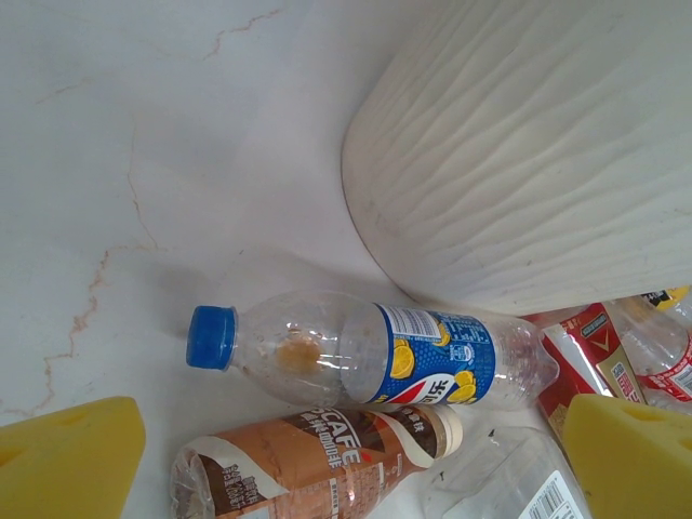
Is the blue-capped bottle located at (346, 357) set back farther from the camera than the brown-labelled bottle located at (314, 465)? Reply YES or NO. YES
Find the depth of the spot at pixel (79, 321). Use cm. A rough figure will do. 21cm
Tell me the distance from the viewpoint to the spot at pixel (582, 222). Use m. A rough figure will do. 0.20m
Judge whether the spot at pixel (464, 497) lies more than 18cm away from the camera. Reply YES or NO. YES
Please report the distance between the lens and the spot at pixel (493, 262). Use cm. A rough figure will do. 24cm
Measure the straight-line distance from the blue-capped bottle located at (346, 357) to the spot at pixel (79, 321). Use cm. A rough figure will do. 13cm
